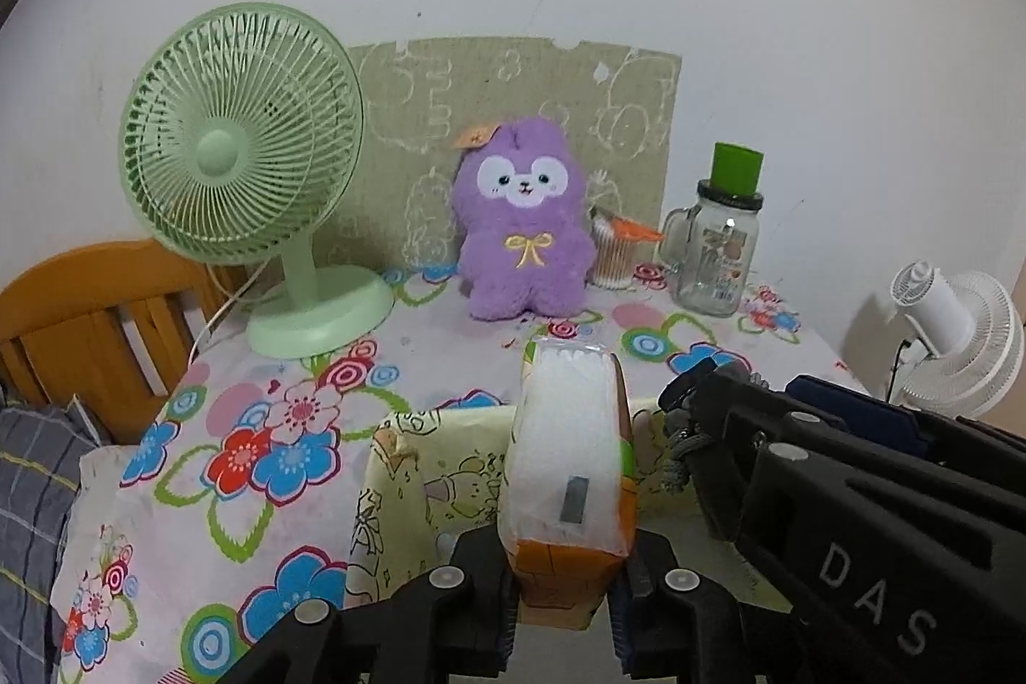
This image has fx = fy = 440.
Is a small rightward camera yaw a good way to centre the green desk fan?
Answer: no
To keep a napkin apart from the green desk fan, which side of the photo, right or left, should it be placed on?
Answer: right
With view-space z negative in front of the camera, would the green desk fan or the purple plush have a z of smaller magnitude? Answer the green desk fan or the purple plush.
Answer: the green desk fan
